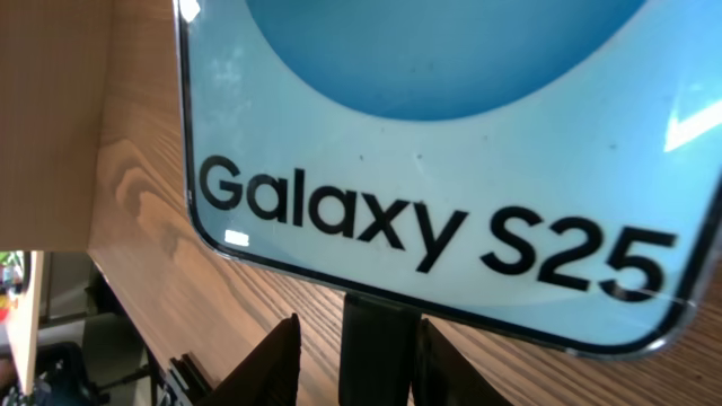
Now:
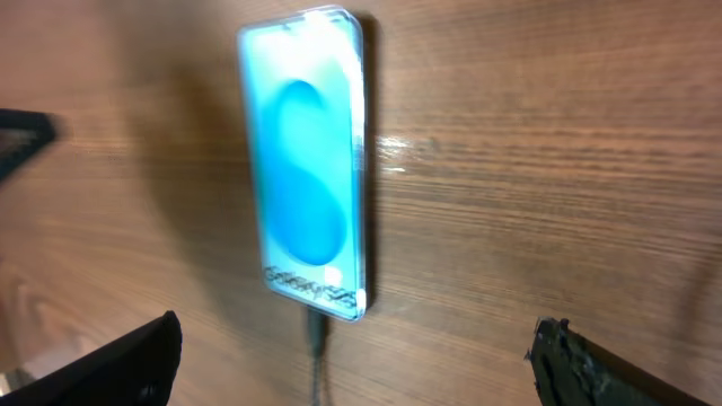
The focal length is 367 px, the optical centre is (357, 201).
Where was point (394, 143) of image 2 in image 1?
out of view
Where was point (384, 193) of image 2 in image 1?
out of view
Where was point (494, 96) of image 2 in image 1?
out of view
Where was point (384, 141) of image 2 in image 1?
out of view
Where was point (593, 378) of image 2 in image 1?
on the gripper
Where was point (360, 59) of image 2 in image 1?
out of view
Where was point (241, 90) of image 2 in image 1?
out of view
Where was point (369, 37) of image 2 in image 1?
out of view
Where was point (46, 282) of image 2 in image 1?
[166, 171]
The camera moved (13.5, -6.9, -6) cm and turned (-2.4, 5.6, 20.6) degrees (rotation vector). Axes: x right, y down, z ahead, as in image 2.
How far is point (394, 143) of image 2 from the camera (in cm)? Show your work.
Same point in image 1: out of view, so can't triangulate
Depth ≈ 16.4 cm
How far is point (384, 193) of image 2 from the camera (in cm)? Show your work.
Same point in image 1: out of view, so can't triangulate
Depth ≈ 17.2 cm
